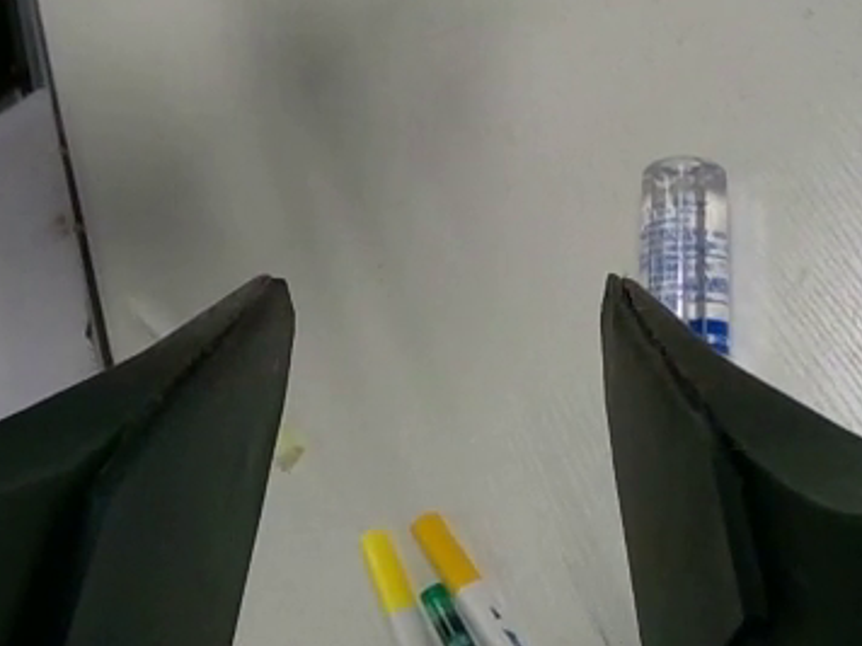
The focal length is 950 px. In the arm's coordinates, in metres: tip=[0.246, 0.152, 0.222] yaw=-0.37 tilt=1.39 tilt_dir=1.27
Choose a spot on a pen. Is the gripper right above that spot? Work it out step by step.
Pen: pixel (480, 606)
Going straight down, the gripper lands at: (663, 516)
Gap right in the image ≈ -0.065 m
Gap up in the image ≈ -0.027 m
Image right, in the arm's axes = (cos(yaw), sin(yaw)) = (cos(-0.37), sin(-0.37)) = (0.932, -0.362)
Image up, in the arm's axes = (-sin(yaw), cos(yaw)) = (0.362, 0.932)
Move = gap right × image right + gap up × image up = -0.065 × (0.932, -0.362) + (-0.027) × (0.362, 0.932) = (-0.070, -0.002) m
Goal = tip + move = (0.246, 0.152) + (-0.070, -0.002) = (0.176, 0.150) m
Length of the move = √((-0.070)² + (-0.002)²) = 0.070 m
Lined up (within 0.02 m)? 0.070 ≥ 0.02, so no
